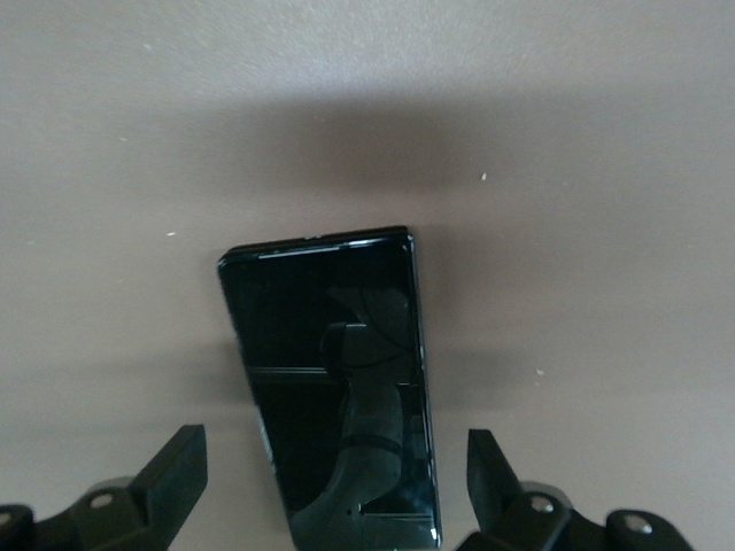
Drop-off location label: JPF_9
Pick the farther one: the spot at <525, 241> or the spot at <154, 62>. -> The spot at <525, 241>
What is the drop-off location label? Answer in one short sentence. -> The drop-off location label is JPF_9.
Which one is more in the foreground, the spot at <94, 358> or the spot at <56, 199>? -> The spot at <56, 199>
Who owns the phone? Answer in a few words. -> Can't tell from the photo.
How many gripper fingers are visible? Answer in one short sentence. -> There are two gripper fingers visible.
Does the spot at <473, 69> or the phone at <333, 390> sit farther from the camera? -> The phone at <333, 390>
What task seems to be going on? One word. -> Grasping
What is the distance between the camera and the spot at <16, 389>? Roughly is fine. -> Roughly 19 centimetres
